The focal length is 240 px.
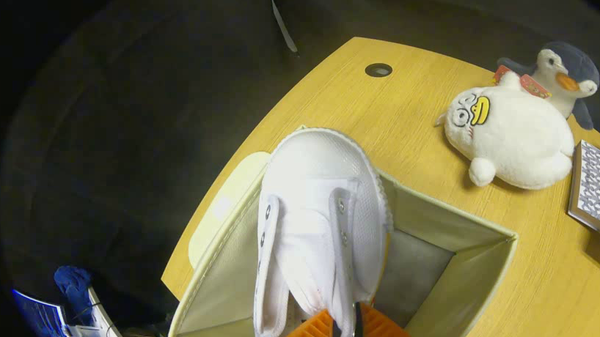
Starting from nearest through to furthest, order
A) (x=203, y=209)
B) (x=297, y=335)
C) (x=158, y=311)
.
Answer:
1. (x=297, y=335)
2. (x=203, y=209)
3. (x=158, y=311)

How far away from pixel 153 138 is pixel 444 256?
820 millimetres

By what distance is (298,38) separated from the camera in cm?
79.6

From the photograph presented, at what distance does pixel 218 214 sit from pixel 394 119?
0.36m

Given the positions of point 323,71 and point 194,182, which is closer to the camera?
point 323,71

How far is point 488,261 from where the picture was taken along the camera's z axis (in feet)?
0.38

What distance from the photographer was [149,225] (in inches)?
29.56

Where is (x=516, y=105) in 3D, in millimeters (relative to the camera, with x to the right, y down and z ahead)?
(252, -111, 198)

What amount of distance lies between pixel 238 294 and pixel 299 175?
0.16m

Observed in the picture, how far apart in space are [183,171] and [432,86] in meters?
0.80

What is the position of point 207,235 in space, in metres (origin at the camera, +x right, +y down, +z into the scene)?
(-0.175, 0.130, 0.403)

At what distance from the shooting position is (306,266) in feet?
0.40

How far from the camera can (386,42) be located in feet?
1.71

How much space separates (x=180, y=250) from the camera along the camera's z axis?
1.364 ft

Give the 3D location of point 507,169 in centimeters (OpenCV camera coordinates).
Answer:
(24.8, -1.3, 21.5)

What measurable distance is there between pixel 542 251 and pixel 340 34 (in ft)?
2.62

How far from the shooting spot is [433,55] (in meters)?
0.45

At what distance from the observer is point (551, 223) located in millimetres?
197

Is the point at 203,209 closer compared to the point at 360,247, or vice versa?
the point at 360,247

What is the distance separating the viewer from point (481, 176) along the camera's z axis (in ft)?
0.77

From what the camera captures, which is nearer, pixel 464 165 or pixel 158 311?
pixel 464 165

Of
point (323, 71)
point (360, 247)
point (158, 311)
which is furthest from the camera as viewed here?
point (158, 311)

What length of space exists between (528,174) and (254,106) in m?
0.88
